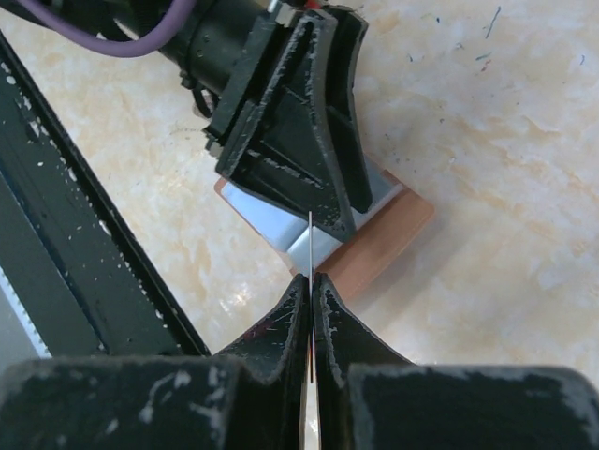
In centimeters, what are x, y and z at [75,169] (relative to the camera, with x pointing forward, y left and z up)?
(39.2, 21.1, 5.2)

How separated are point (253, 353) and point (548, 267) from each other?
10.21 inches

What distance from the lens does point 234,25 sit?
218 millimetres

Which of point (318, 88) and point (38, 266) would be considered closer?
point (318, 88)

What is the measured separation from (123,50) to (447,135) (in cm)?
21.6

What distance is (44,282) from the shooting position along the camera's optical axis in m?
0.387

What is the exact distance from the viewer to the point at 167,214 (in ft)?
1.178

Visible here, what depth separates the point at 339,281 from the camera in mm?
265

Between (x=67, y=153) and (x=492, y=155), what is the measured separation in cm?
37.6

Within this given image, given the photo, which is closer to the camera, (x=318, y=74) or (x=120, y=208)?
(x=318, y=74)

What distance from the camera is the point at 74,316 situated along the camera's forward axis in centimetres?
37.5

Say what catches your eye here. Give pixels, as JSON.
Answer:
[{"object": "credit card", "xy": [311, 246]}]

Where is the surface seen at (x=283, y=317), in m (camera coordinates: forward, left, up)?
(0.101, 0.004, -0.023)

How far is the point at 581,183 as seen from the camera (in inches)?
10.34

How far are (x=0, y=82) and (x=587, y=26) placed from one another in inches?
20.58

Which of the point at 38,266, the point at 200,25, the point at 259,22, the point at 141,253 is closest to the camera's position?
the point at 259,22

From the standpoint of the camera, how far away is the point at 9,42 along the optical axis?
0.424 metres

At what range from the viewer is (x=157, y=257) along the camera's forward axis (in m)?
0.360
